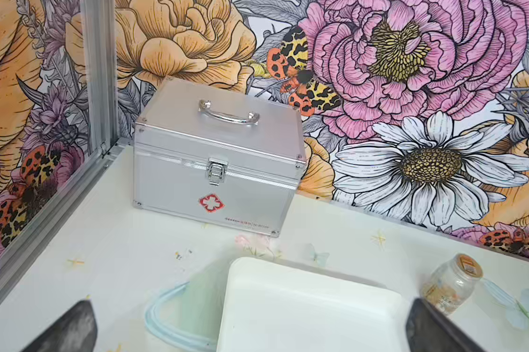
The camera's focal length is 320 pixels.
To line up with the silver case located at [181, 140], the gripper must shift left.
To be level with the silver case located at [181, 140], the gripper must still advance 0.343 m.
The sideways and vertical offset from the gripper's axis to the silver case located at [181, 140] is 0.106 m to the left and 0.117 m down.
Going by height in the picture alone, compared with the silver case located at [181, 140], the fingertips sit lower.
